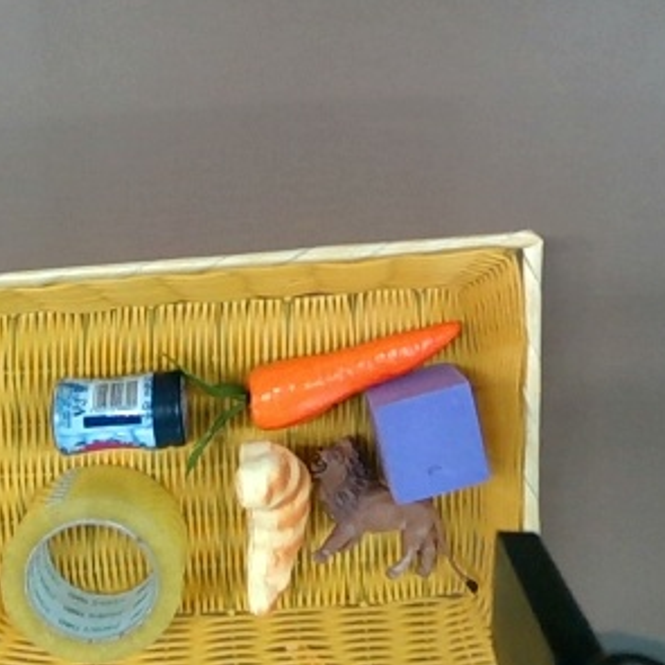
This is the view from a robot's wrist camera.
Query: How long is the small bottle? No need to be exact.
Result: approx. 8 cm
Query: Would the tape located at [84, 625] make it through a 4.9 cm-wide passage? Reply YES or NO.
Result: NO
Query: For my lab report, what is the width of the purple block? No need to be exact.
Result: approx. 6 cm
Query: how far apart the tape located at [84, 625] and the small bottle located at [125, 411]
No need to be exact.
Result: approx. 15 cm
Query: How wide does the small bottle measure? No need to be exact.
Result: approx. 4 cm
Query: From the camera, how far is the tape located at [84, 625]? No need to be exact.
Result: approx. 55 cm
